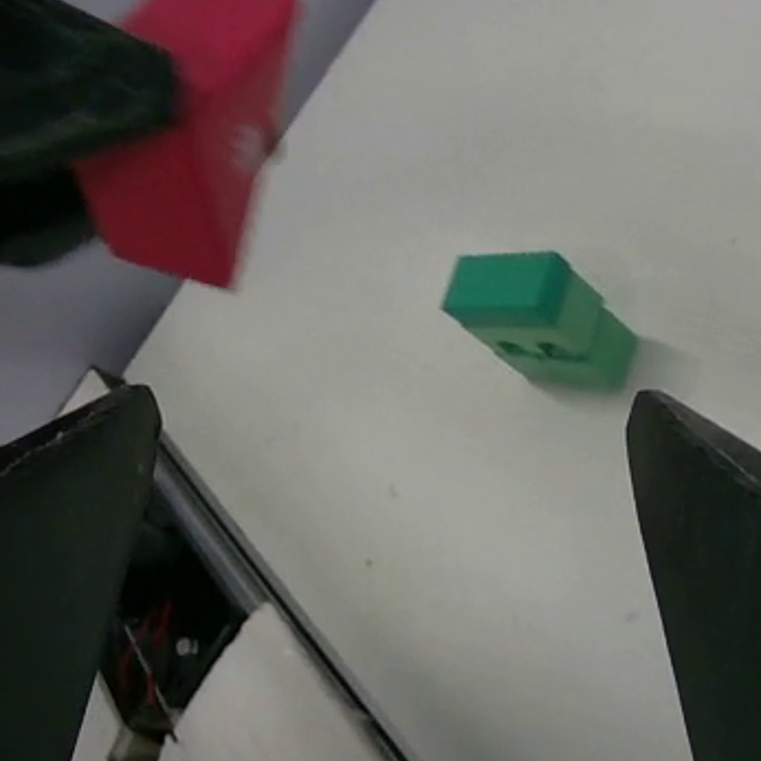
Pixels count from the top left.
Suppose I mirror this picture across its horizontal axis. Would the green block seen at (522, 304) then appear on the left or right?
right
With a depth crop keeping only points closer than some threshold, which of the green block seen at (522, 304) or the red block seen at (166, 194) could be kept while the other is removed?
the red block
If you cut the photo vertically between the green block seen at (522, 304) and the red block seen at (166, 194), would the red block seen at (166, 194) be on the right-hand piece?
no
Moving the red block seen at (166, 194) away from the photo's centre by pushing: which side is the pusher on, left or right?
right
